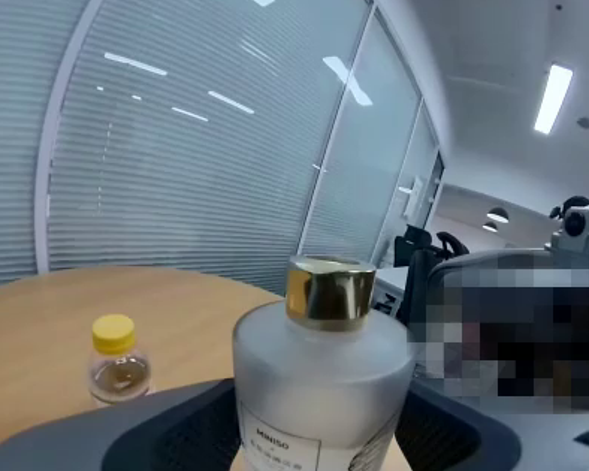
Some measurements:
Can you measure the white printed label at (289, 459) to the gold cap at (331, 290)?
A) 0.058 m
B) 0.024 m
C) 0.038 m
A
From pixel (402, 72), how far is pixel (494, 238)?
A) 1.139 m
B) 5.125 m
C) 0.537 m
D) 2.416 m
B
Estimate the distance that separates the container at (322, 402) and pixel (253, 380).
0.021 m
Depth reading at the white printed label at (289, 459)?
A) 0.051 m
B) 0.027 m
A
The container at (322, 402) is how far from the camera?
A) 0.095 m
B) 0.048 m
B
